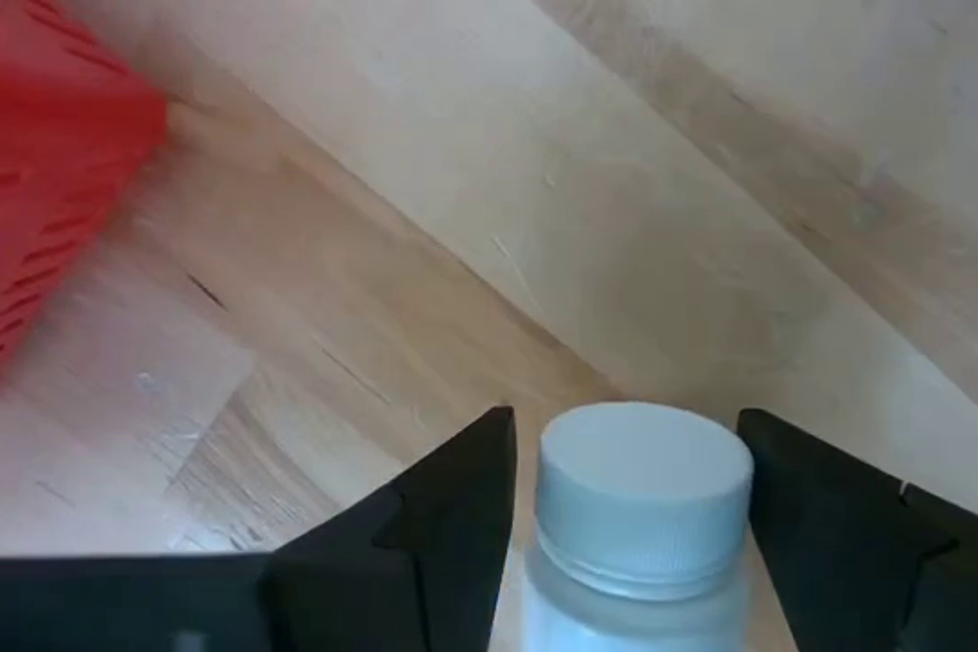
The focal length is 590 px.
> Estimate how far from the lens the cap at (x=645, y=460) is.
A. 5 centimeters
B. 9 centimeters
B
